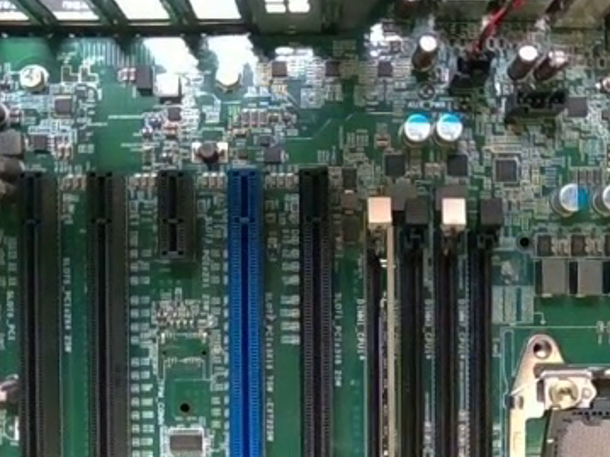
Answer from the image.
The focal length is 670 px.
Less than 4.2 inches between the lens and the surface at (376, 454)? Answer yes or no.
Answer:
No.
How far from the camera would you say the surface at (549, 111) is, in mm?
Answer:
~198 millimeters.
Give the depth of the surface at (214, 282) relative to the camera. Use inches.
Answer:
~8.0 inches.
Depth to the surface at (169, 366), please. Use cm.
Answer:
~20.0 centimeters.
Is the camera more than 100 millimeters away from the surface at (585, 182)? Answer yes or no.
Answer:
Yes.
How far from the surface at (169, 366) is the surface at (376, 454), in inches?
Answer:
~2.7 inches.
